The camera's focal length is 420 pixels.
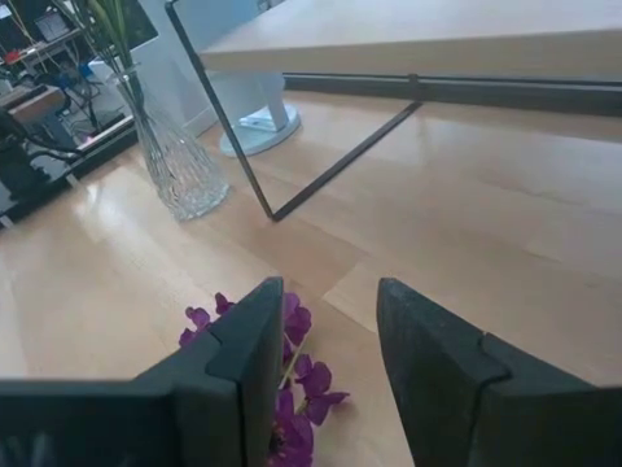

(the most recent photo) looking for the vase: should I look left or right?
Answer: left
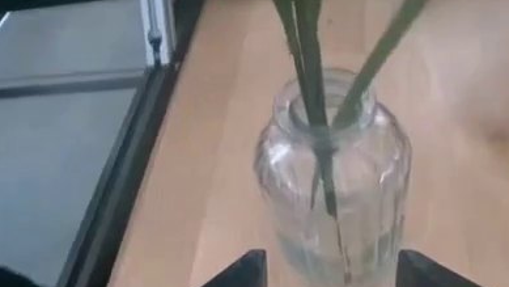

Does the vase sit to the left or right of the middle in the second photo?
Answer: right
